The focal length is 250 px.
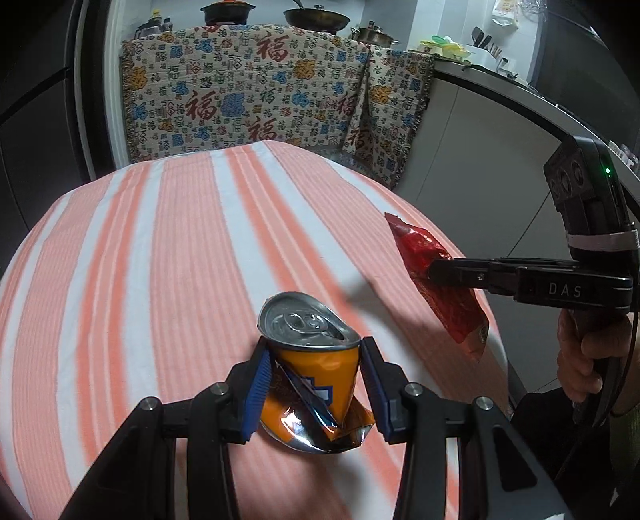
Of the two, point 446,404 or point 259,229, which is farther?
point 259,229

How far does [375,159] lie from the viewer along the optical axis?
951 mm

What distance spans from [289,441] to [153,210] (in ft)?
0.967

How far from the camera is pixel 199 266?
20.6 centimetres

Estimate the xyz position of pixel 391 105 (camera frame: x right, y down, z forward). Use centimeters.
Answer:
(29.5, -66.9, 75.3)

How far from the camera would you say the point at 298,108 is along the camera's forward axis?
0.811m

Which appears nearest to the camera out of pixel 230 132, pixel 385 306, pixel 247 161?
pixel 385 306

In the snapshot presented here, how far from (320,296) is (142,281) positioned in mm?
164

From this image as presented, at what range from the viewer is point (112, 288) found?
0.554 ft

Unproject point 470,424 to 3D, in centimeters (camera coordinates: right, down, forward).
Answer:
(5.1, 4.9, 5.9)

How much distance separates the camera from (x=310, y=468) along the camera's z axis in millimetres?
115

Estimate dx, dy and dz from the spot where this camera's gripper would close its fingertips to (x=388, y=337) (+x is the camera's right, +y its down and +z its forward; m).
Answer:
(0.059, 0.015, 0.058)

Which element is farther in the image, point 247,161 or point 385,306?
point 247,161

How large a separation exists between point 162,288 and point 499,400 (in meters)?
0.320

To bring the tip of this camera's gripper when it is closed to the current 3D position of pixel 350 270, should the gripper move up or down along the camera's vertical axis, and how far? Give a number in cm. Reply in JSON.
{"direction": "up", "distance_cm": 4.1}

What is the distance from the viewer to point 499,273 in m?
0.110

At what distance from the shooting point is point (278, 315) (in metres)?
0.116

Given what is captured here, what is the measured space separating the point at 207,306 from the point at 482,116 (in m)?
0.835

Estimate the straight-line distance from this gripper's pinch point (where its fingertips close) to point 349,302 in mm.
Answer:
84

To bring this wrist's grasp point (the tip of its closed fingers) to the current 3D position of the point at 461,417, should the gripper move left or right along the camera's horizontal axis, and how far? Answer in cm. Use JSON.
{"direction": "right", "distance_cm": 5.0}

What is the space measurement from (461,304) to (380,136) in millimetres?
938

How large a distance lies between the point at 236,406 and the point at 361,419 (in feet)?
0.216

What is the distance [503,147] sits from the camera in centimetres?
47.1

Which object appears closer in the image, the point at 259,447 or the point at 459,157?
the point at 259,447

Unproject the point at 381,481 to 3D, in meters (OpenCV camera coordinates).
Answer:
(0.041, 0.130, 0.111)

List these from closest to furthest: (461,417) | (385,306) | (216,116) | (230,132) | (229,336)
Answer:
(461,417) < (229,336) < (385,306) < (216,116) < (230,132)

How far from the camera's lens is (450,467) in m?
0.114
